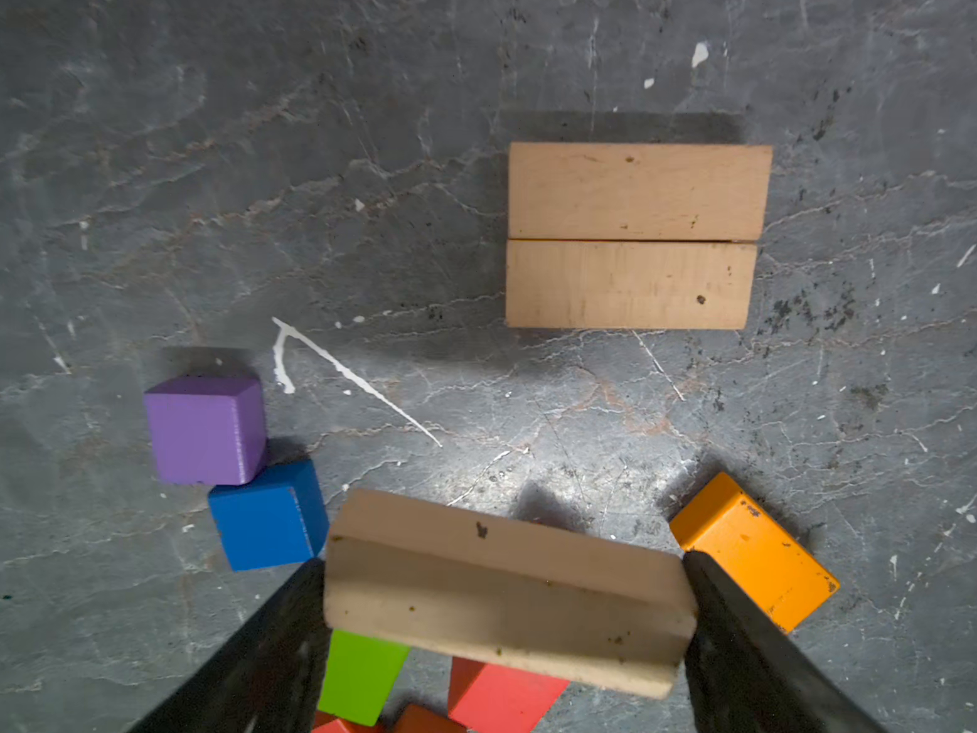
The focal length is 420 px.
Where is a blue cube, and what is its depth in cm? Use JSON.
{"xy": [272, 519], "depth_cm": 14.3}
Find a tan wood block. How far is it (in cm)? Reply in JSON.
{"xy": [585, 190], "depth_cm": 12.0}
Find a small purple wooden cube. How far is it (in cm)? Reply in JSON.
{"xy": [204, 413], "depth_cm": 13.3}
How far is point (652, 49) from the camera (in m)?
0.126
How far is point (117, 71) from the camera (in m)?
0.124
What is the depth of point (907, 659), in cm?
18.2
